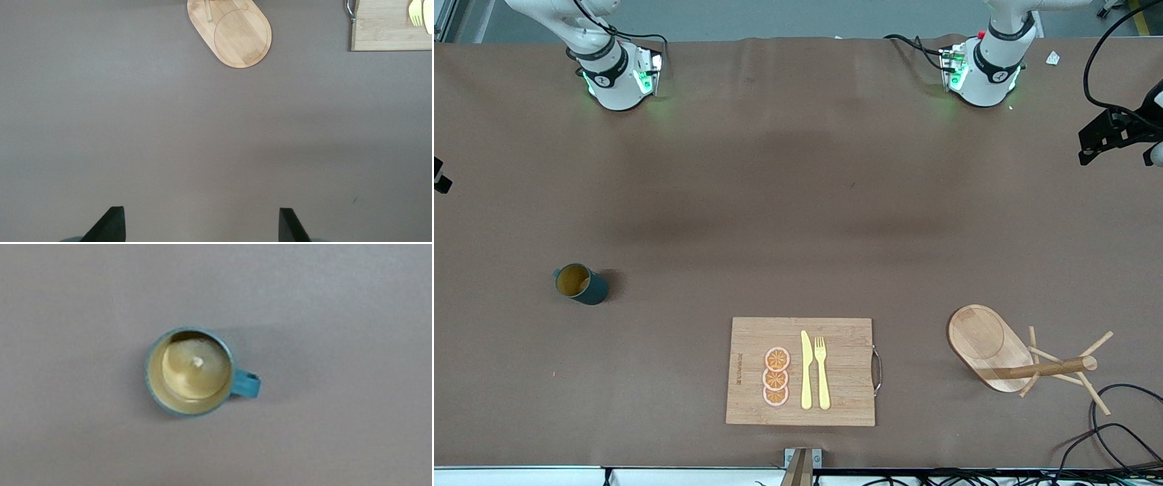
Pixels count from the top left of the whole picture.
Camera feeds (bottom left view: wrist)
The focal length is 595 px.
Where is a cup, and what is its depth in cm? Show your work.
Position in the image: (195, 372)
Endpoints: (147, 386), (233, 357)
Size in pixels = √((233 - 147)² + (386 - 357)²) = 91 px
Physical size ≈ 9.2 cm
Distance = focal length × physical size / size in pixels = 595 × 9.2 / 91 = 60.2 cm
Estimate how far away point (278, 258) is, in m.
0.611
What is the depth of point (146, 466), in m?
0.634
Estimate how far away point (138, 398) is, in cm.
62.9
